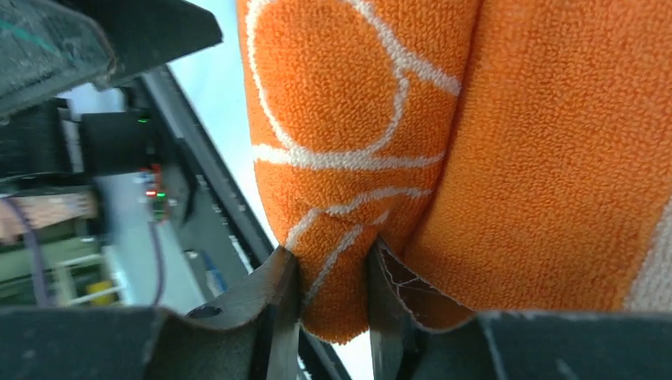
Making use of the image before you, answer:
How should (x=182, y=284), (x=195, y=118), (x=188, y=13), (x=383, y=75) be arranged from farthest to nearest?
(x=182, y=284) → (x=195, y=118) → (x=188, y=13) → (x=383, y=75)

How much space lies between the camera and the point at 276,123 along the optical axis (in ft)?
0.332

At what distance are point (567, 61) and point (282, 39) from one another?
76 millimetres

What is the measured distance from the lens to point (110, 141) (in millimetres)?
346

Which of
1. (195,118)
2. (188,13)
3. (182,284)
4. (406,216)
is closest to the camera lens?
(406,216)

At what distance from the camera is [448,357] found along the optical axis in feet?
0.149

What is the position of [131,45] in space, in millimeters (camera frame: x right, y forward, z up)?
(-98, 179, 69)

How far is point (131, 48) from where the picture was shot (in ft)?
0.590

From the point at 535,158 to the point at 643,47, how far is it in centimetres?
3.5

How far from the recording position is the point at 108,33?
17.7cm

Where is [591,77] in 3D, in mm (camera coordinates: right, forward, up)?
(68, 98, 30)

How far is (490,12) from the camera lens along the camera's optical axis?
105 mm

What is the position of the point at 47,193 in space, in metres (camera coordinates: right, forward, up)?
(-0.248, 0.320, -0.003)

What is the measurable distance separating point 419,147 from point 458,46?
1.17 inches

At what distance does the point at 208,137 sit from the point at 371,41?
0.243 meters

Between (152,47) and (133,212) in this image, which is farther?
(133,212)

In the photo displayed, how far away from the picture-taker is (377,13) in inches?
3.53

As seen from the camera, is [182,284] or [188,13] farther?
[182,284]

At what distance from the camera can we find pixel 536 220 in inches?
4.41

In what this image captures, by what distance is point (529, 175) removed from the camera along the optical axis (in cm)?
11.1

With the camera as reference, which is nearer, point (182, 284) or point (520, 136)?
point (520, 136)

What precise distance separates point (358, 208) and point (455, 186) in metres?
0.037

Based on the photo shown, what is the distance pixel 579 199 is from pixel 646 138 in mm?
22
